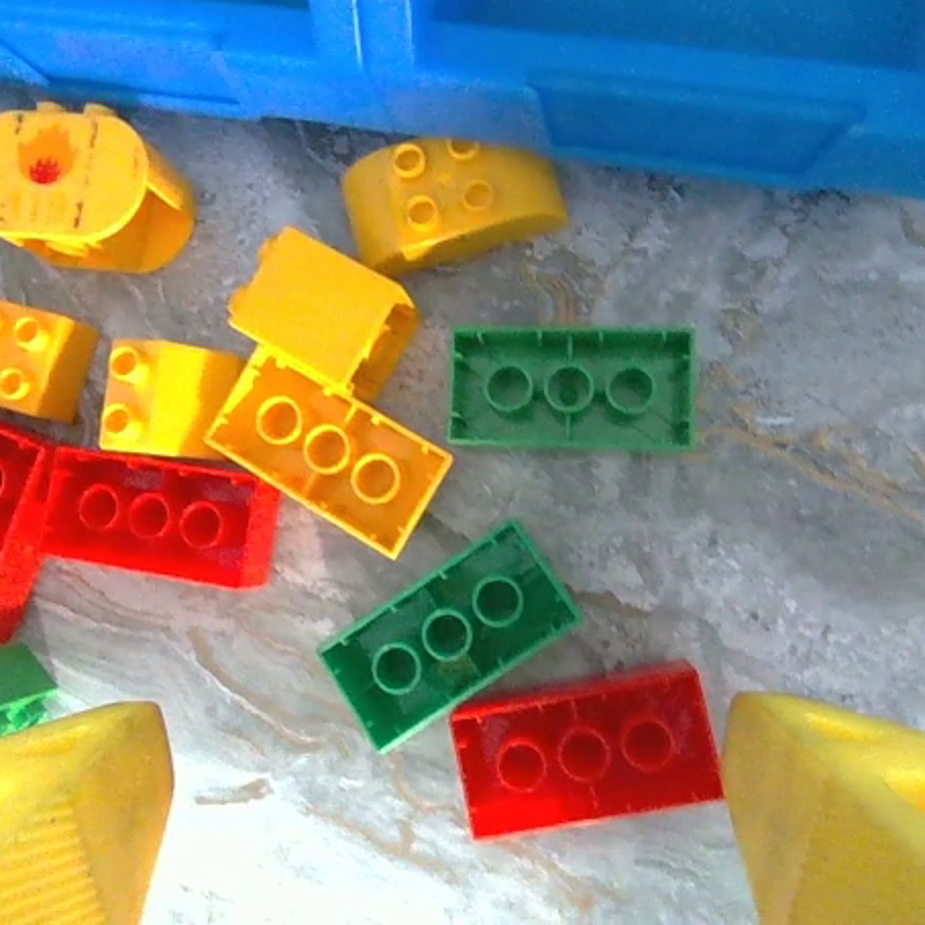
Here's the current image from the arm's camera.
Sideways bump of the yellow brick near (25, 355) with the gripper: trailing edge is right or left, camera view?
right
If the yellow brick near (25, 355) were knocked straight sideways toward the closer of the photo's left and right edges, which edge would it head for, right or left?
left
